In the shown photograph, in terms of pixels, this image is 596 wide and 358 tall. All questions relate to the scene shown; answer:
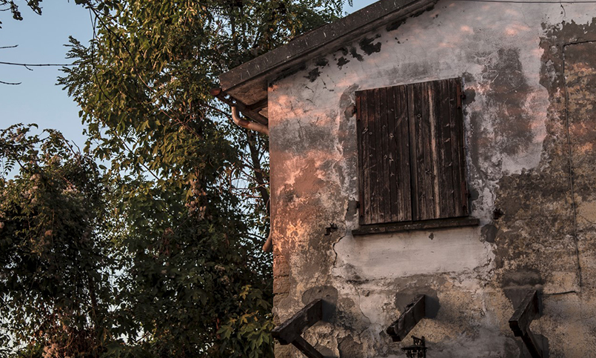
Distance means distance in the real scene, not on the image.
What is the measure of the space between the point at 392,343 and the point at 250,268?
5.82 m

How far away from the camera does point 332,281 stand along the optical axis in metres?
8.76

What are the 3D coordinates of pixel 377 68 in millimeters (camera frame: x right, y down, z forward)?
(869, -1211, 9239)

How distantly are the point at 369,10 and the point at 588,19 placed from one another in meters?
2.25

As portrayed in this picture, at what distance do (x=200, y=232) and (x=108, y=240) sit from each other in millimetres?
2142

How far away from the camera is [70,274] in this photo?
14151mm

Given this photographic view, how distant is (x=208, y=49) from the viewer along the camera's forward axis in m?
14.6

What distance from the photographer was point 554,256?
804 centimetres

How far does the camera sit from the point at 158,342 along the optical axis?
13436 millimetres

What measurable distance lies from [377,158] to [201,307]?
5.59 meters

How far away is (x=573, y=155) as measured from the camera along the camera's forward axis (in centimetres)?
820

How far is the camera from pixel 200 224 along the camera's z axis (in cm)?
1386

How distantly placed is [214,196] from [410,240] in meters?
6.19

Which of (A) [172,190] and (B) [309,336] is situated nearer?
(B) [309,336]

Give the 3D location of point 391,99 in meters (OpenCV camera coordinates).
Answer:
(1.00, -0.85, 9.01)

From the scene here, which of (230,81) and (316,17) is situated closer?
(230,81)

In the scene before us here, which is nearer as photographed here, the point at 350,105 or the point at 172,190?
the point at 350,105

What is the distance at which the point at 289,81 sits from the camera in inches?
377

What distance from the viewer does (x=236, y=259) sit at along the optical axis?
13394mm

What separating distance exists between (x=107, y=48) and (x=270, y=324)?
227 inches

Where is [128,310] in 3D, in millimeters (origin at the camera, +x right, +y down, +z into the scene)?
(-2686, 2088, 13345)
